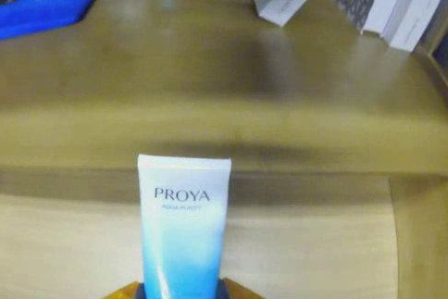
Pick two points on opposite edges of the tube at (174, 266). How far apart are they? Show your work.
True size ~ 3.3 cm
Edge pixels: (142, 265), (219, 268)
Size in pixels = sqrt((219 - 142)**2 + (268 - 265)**2) = 77 px
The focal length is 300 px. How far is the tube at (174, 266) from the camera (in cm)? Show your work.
Depth = focal length * true size / size in pixels = 300 * 3.3 / 77 = 12.9 cm
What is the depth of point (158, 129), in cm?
20.5
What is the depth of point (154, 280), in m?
0.120
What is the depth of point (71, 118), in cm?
21.5
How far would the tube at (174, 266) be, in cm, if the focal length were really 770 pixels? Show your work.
Depth = focal length * true size / size in pixels = 770 * 3.3 / 77 = 33.0 cm
